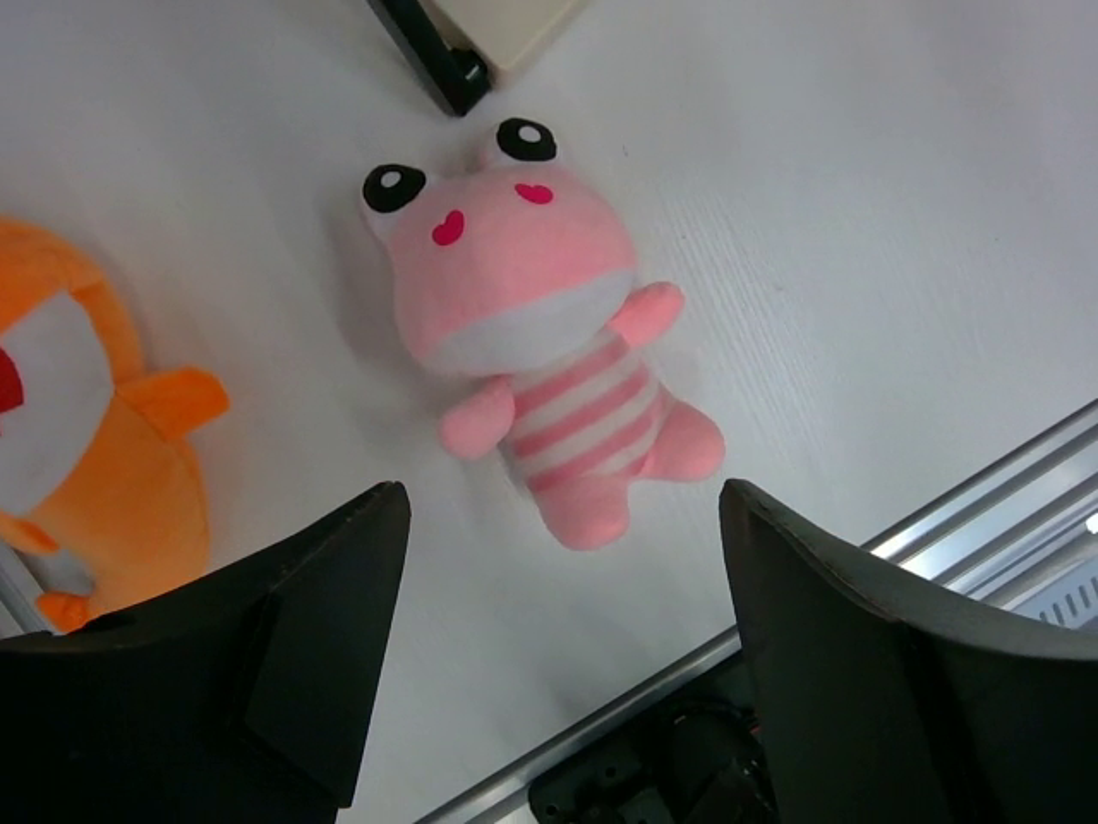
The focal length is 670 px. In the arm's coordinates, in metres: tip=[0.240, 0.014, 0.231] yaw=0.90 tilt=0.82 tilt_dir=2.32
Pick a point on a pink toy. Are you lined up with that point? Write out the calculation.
Pink toy: at (520, 296)
Where the gripper would land if lowered straight down: (511, 435)
Error right in the image ≈ 0.003 m
Error up in the image ≈ 0.059 m
Image right, in the arm's axes = (cos(yaw), sin(yaw)) = (cos(0.90), sin(0.90)) = (0.622, 0.783)
Image up, in the arm's axes = (-sin(yaw), cos(yaw)) = (-0.783, 0.622)
Move = error right × image right + error up × image up = 0.003 × (0.622, 0.783) + 0.059 × (-0.783, 0.622) = (-0.044, 0.039) m
Goal = tip + move = (0.240, 0.014) + (-0.044, 0.039) = (0.196, 0.053) m
Length of the move = √((-0.044)² + 0.039²) = 0.059 m
Lined up (within 0.02 m)? 0.059 ≥ 0.02, so no
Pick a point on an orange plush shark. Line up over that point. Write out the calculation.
Orange plush shark: at (100, 481)
Where the gripper would land if lowered straight down: (511, 435)
Error right in the image ≈ -0.167 m
Error up in the image ≈ -0.014 m
Image right, in the arm's axes = (cos(yaw), sin(yaw)) = (cos(0.90), sin(0.90)) = (0.622, 0.783)
Image up, in the arm's axes = (-sin(yaw), cos(yaw)) = (-0.783, 0.622)
Move = error right × image right + error up × image up = -0.167 × (0.622, 0.783) + (-0.014) × (-0.783, 0.622) = (-0.093, -0.139) m
Goal = tip + move = (0.240, 0.014) + (-0.093, -0.139) = (0.147, -0.125) m
Length of the move = √((-0.093)² + (-0.139)²) = 0.167 m
Lined up before the move (within 0.02 m)? 0.167 ≥ 0.02, so no
